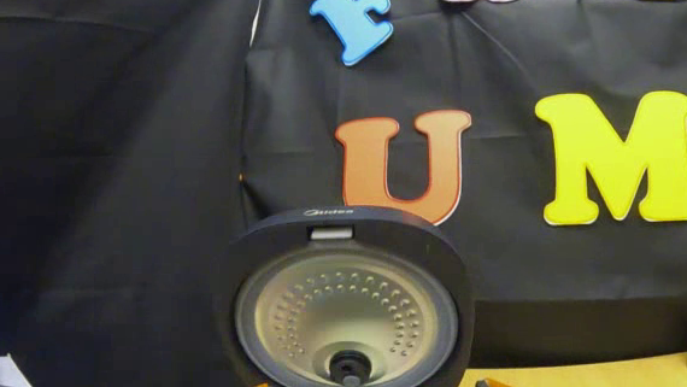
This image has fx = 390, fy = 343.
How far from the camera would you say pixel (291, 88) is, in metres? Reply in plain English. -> Seen from the camera, pixel (291, 88) lies at a depth of 1.040 metres.
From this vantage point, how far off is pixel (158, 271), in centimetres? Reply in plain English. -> The depth of pixel (158, 271) is 85.8 centimetres.
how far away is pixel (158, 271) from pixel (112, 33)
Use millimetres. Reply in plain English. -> Going straight from pixel (112, 33) to pixel (158, 271) covers 692 millimetres.
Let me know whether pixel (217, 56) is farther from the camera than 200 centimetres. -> No.
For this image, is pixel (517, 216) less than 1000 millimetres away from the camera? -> Yes.
